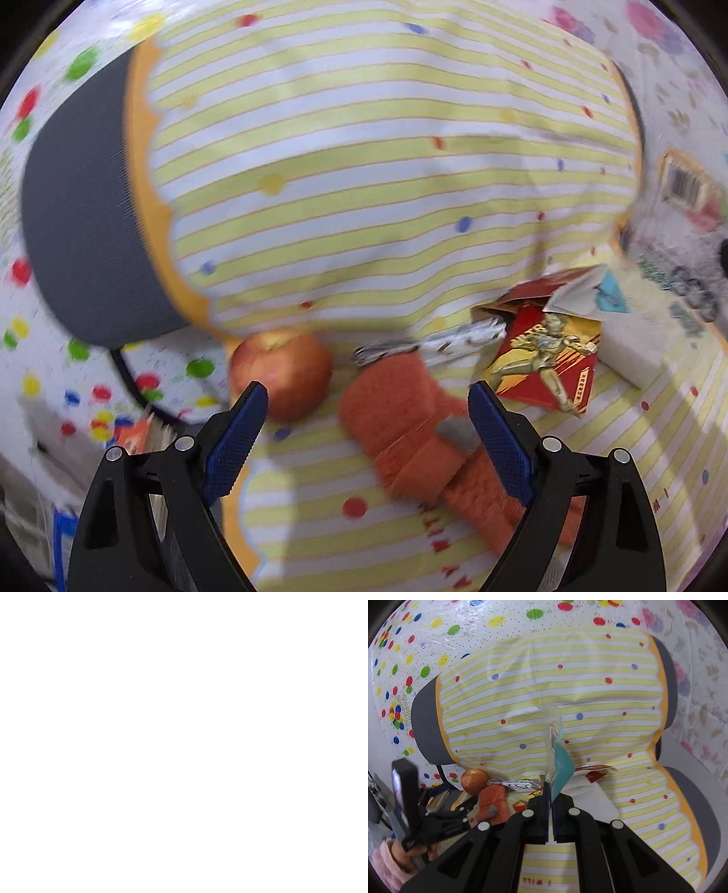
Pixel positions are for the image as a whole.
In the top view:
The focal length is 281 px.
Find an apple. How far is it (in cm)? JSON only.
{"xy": [282, 368], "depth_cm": 18.4}
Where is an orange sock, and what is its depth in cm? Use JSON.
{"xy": [410, 432], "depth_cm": 15.9}
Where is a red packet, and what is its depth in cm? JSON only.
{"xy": [546, 364], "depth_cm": 16.9}
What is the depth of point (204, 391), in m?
0.412
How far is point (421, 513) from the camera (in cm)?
13.1
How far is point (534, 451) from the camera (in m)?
0.066
